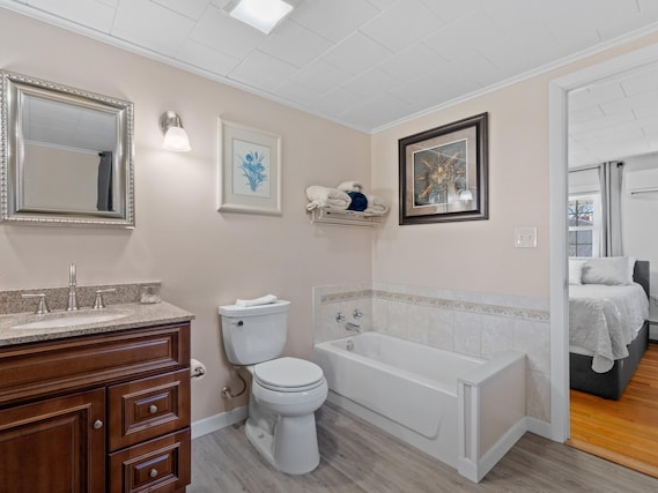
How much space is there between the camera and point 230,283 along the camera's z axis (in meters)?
2.22

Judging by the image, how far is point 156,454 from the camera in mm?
1391

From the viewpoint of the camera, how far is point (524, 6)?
1555 mm

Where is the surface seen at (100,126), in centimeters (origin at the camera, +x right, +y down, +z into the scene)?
(-119, -63, 175)

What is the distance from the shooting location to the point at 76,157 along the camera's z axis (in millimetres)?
1692

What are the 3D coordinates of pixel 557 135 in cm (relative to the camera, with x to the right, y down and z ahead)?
(137, -66, 203)

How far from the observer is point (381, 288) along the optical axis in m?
3.07

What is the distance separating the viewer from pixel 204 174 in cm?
212

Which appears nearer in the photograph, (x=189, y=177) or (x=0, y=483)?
(x=0, y=483)

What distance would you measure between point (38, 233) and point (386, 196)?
243cm

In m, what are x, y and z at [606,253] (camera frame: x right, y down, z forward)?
(3.59, 0.09, 4.40)

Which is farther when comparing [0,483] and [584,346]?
[584,346]

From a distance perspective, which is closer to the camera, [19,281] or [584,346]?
[19,281]

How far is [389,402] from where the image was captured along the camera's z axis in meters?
2.11

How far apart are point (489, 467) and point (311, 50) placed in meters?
2.44

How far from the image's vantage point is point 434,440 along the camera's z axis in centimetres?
189

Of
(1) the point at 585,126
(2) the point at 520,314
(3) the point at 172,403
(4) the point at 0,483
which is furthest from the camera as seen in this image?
(1) the point at 585,126

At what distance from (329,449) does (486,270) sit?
1546 mm

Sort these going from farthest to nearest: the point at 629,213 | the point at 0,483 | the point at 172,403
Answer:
the point at 629,213, the point at 172,403, the point at 0,483

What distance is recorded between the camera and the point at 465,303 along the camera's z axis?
2.47 meters

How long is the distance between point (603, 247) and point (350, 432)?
14.1 ft

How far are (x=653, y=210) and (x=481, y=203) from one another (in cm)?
338

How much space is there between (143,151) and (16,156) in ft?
1.77
